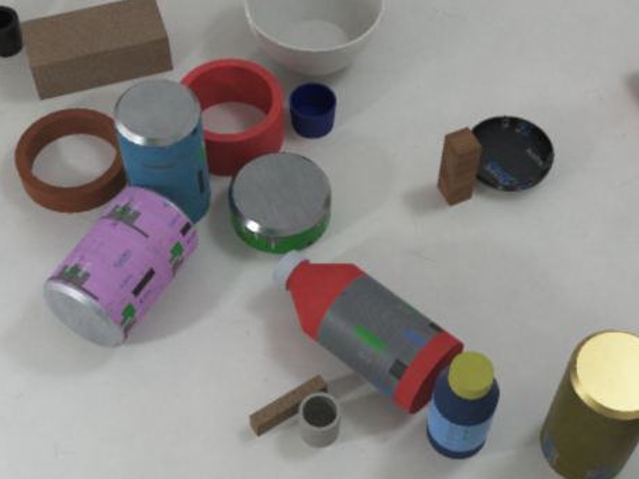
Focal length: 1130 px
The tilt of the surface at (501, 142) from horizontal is 0 degrees.
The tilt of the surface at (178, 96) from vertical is 90 degrees.
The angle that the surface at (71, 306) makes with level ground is 90 degrees.
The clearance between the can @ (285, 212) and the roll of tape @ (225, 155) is 0.8 cm.
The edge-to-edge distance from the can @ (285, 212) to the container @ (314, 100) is 4.1 cm.
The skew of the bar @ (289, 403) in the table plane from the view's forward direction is 56 degrees.
